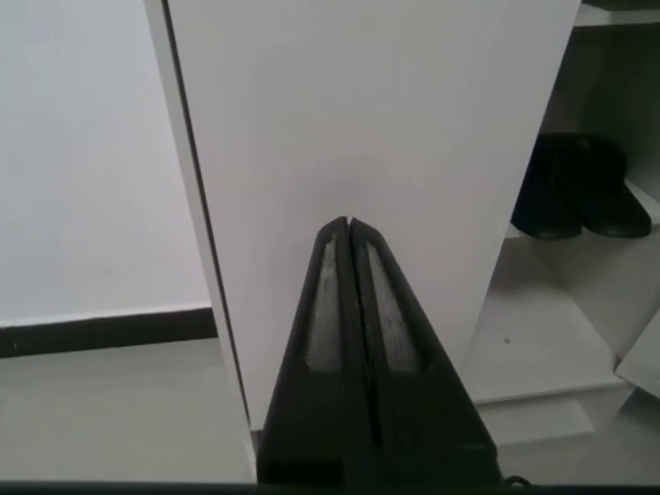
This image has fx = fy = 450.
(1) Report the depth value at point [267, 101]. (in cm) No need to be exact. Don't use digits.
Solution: Twenty-seven centimetres.
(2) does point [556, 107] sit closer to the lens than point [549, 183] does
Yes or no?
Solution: No.
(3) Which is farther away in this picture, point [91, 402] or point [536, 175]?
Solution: Point [91, 402].
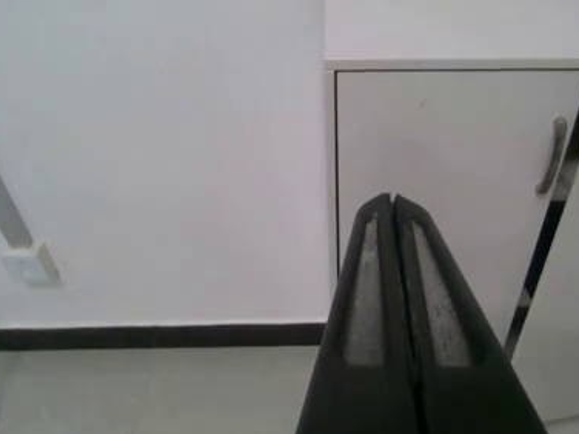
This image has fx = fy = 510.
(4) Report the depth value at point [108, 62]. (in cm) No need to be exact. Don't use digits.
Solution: Seventy-seven centimetres.
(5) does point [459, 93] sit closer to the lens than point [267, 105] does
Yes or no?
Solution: Yes.
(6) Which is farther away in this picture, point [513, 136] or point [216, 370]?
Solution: Point [216, 370].
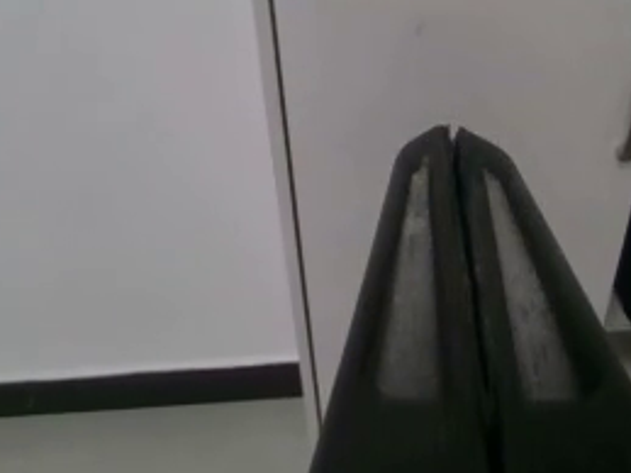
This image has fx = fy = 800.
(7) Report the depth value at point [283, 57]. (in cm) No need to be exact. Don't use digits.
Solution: Forty-five centimetres.
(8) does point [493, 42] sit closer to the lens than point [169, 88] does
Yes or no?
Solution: Yes.
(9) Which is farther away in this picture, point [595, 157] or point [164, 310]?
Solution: Point [164, 310].
